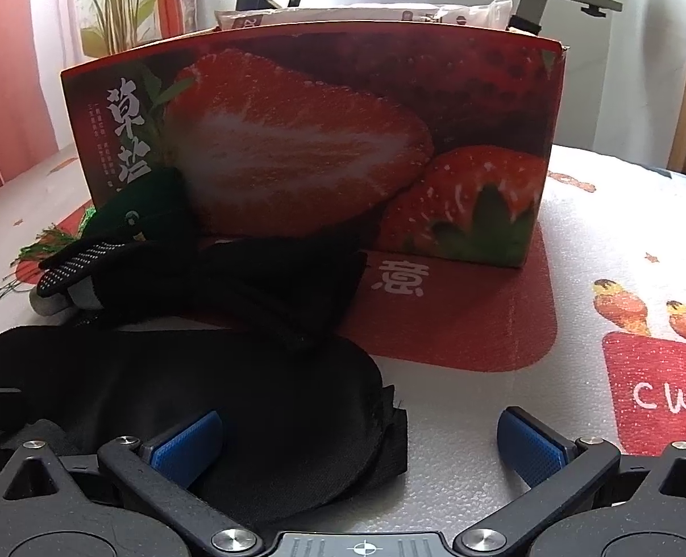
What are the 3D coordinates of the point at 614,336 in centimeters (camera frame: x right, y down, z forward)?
(13.8, 2.7, 18.3)

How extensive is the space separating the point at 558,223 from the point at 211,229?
239 millimetres

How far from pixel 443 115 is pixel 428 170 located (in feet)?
0.101

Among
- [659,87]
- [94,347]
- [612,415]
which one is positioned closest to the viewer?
[612,415]

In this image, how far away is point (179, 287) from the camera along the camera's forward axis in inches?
7.68

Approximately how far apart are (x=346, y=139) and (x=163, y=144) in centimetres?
11.5

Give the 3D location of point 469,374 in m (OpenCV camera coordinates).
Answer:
(0.054, 0.040, 0.173)

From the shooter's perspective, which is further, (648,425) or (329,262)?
(329,262)

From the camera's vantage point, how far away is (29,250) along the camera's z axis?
0.933 ft

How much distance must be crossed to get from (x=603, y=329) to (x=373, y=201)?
0.459 ft

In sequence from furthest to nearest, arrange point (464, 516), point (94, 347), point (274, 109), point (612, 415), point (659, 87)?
point (659, 87) > point (274, 109) > point (94, 347) > point (612, 415) > point (464, 516)

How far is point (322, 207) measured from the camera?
0.238 m

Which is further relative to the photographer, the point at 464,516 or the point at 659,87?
the point at 659,87

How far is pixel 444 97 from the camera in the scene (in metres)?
0.184

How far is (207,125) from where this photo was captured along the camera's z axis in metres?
0.222

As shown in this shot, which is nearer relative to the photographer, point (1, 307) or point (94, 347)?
point (94, 347)

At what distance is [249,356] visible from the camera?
17.8cm

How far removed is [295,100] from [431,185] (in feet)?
0.270

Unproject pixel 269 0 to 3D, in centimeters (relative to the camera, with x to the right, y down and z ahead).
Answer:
(-17.1, -63.3, 80.2)

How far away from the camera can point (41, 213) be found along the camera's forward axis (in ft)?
1.124

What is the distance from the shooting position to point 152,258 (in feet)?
0.622

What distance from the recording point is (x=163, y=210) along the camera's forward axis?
0.756 ft

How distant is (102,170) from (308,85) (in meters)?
0.167
